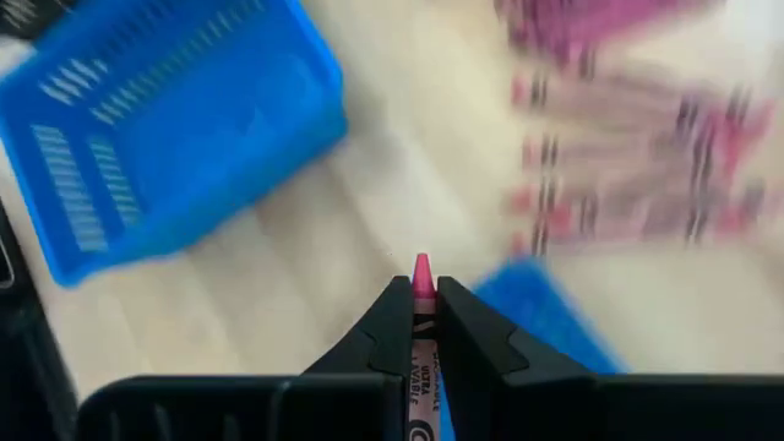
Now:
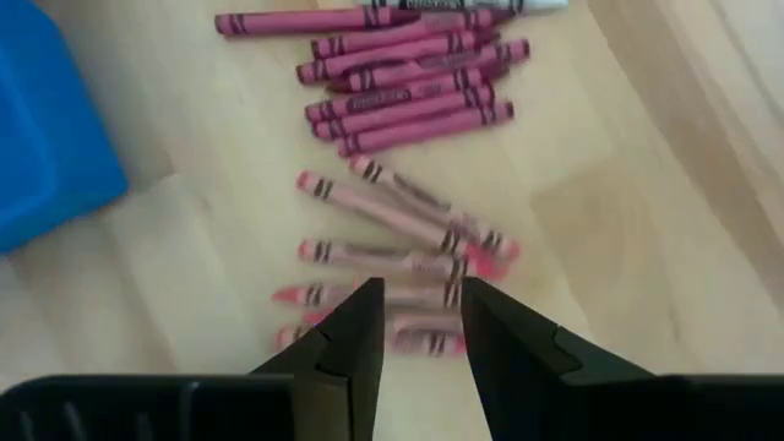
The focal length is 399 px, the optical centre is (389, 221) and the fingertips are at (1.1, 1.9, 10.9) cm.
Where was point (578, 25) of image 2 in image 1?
out of view
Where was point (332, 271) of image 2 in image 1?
[562, 171]
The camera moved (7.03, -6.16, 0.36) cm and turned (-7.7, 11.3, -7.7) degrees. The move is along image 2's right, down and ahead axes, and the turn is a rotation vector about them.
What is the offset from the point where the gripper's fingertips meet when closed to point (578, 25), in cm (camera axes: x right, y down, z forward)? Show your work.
Same point in image 1: out of view, so can't triangulate
Estimated depth ≈ 17.8 cm
Right of the camera ≈ 8.5 cm
Down from the camera ≈ -8.9 cm
Offset = (right, down, depth) - fingertips = (8.5, -8.9, 17.8) - (1.1, 1.9, 10.9) = (7.4, -10.8, 6.9) cm
Is that point where the fingertips would close? no
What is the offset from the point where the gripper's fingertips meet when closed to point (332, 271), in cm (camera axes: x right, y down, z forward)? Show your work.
Same point in image 1: (562, 171)
Lens distortion: small
Without the rotation = (562, 171) rotated by (7.7, -11.3, 7.7) degrees = (486, 138)
Disparity in x = 486 - 332 = 154 px
Pixels from centre = 486 - 389 = 97 px
Depth = (focal length * move right - pixels from centre * move ahead) / disparity = (399 * 7.03 - 97 * 0.36) / 154 = (2804.97 - 34.92) / 154 = 2770.05 / 154 = 18.0 cm
Right of the camera = (x - centre x) * depth / focal length = (332 - 389) * 18.0 / 399 = -2.6 cm
Down from the camera = (y - centre y) * depth / focal length = (271 - 221) * 18.0 / 399 = 2.3 cm
Offset = (right, down, depth) - fingertips = (-2.6, 2.3, 18.0) - (1.1, 1.9, 10.9) = (-3.7, 0.4, 7.1) cm
Is that point where the fingertips would close? no
